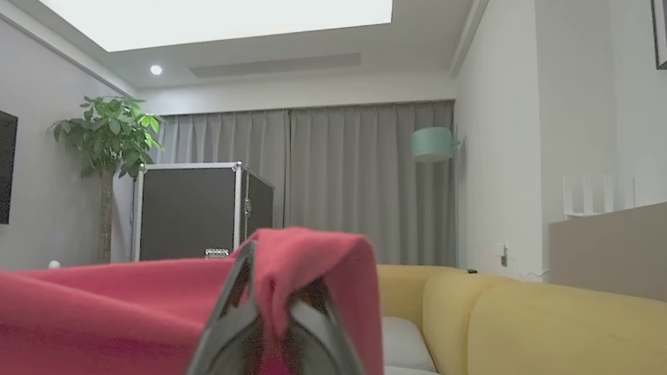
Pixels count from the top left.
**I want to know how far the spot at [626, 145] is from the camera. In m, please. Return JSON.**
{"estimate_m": 1.71}

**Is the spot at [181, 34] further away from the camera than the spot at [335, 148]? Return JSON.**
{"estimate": false}

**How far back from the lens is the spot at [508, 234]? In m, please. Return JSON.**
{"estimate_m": 2.21}

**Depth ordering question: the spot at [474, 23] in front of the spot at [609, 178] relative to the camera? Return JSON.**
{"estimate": false}

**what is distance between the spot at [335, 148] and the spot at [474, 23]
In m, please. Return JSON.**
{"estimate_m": 1.43}

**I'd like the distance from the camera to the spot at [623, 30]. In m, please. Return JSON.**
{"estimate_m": 1.77}

